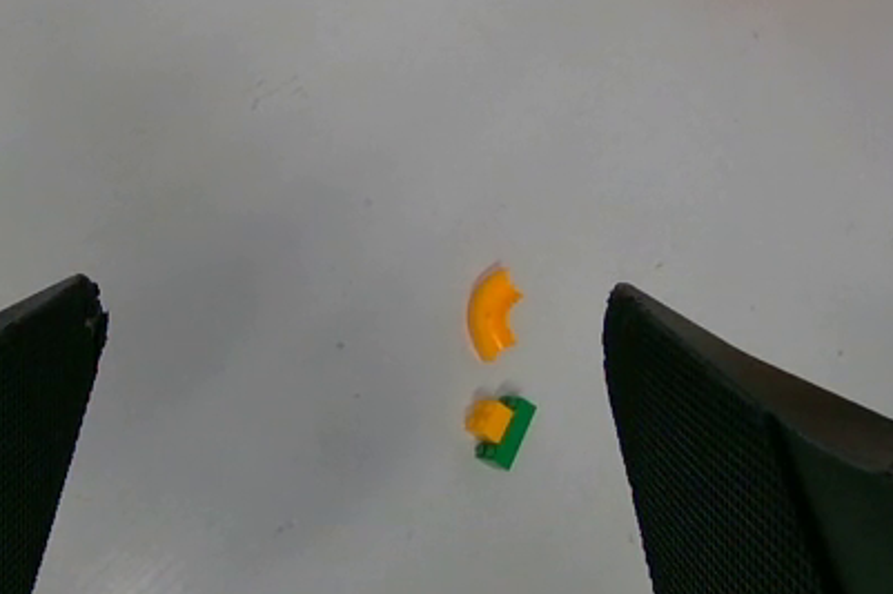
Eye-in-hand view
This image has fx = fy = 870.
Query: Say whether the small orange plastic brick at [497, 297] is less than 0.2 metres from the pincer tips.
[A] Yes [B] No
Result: B
